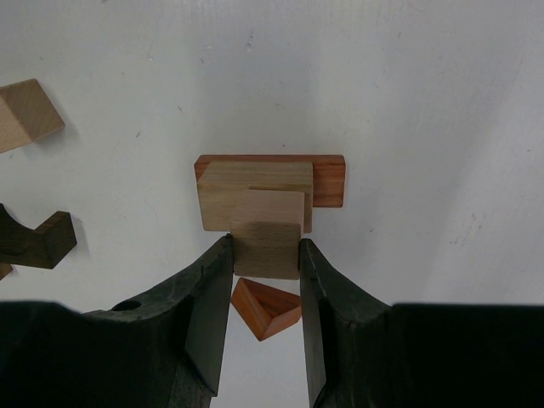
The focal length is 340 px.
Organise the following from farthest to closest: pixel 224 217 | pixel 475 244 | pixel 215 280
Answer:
pixel 475 244 > pixel 224 217 > pixel 215 280

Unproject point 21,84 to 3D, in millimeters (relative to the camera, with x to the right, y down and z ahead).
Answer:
(-143, -65, 183)

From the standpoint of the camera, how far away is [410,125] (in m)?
0.191

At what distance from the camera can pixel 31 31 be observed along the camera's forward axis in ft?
0.590

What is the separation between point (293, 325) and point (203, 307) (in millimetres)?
208

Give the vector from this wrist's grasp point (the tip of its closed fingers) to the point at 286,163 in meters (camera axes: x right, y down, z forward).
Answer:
(0.010, -0.040, 0.040)

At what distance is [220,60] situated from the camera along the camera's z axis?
0.181 meters

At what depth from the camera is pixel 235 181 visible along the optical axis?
17.1 centimetres

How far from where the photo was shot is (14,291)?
11.35 inches

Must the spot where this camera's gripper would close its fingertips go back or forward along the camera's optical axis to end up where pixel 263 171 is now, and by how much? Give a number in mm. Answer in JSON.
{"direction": "forward", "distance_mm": 31}

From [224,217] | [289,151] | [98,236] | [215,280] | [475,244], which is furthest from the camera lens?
[98,236]

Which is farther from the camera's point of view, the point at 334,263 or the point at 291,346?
the point at 291,346

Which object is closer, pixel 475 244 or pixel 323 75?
pixel 323 75

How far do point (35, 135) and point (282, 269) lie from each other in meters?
0.157

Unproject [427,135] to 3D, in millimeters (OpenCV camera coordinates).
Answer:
(86, -39, 193)

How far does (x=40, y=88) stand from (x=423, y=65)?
0.217 metres

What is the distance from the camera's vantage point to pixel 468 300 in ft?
0.836

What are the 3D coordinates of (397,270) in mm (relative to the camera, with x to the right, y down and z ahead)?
(87, 50, 245)

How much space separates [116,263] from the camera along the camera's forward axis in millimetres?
262

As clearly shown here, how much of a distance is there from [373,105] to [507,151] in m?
0.085

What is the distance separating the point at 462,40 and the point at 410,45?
0.025m

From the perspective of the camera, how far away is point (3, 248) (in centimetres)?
22.8

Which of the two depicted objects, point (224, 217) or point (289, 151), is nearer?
point (224, 217)

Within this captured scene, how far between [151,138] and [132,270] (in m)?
0.117

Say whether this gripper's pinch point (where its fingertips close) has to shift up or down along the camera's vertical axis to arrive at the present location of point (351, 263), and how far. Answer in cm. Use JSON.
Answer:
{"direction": "down", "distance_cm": 2.7}

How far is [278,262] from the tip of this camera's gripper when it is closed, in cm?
1.0

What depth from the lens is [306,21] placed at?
0.168 m
